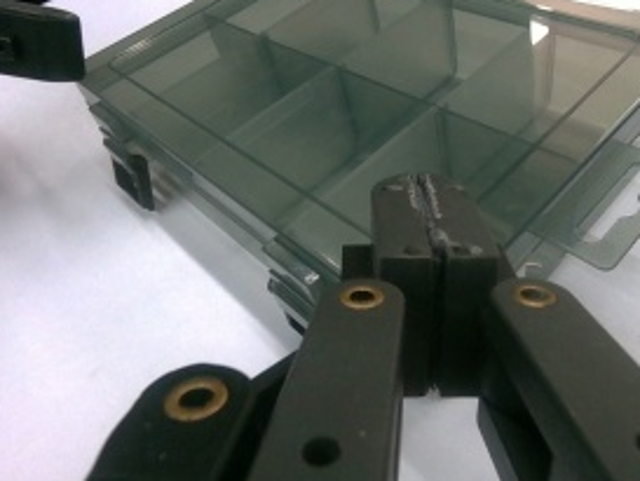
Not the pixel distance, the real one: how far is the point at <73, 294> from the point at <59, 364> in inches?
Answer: The distance is about 1.2 inches.
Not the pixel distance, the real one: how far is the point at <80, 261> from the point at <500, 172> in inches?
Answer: The distance is about 6.5 inches.
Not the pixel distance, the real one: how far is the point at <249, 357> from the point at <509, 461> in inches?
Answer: The distance is about 4.3 inches.
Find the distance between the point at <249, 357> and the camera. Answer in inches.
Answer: About 6.5 inches from the camera.
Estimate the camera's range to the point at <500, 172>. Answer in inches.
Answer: Estimated at 5.3 inches.
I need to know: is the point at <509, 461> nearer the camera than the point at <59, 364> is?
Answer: Yes.
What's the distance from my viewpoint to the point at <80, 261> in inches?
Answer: Looks like 8.4 inches.
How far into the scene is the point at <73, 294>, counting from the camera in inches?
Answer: Maybe 8.0 inches.
